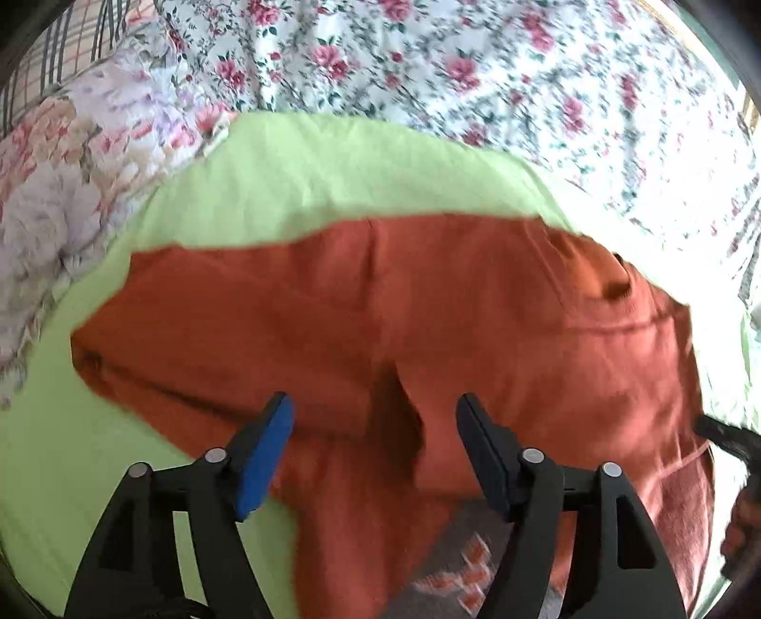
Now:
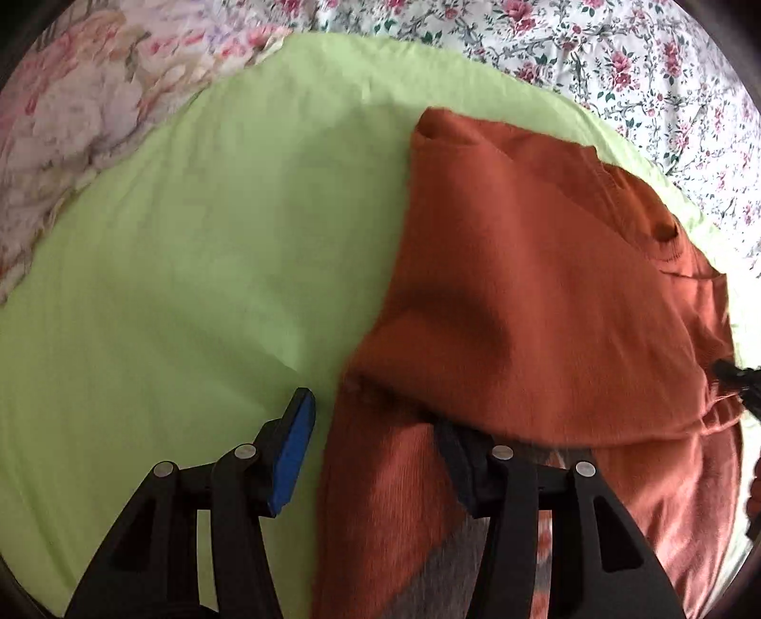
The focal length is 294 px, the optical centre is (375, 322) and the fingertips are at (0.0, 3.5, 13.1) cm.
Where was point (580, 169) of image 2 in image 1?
[524, 251]
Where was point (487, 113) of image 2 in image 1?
[430, 200]
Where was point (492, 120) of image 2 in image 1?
[434, 214]
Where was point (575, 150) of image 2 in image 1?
[519, 228]
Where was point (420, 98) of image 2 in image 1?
[362, 191]
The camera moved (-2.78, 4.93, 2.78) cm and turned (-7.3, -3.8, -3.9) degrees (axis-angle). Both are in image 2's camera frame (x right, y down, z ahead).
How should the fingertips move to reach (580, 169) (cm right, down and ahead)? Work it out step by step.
In image 1: (524, 251)
Lens distortion: too large to triangulate
Depth by eye ≈ 17.8 cm
Right of the camera ≈ 17.3 cm
Down from the camera ≈ -12.9 cm
Offset = (right, down, depth) − fingertips = (17.3, -12.9, 17.8) − (0.0, 3.5, 13.1) = (17.3, -16.4, 4.7) cm
Between the fingers? no
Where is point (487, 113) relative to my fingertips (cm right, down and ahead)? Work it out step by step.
In image 1: (430, 200)
Lens distortion: too large to triangulate
Depth by eye ≈ 20.6 cm
Right of the camera ≈ 10.3 cm
Down from the camera ≈ -19.3 cm
Offset = (right, down, depth) − fingertips = (10.3, -19.3, 20.6) − (0.0, 3.5, 13.1) = (10.3, -22.8, 7.5) cm
Between the fingers? no
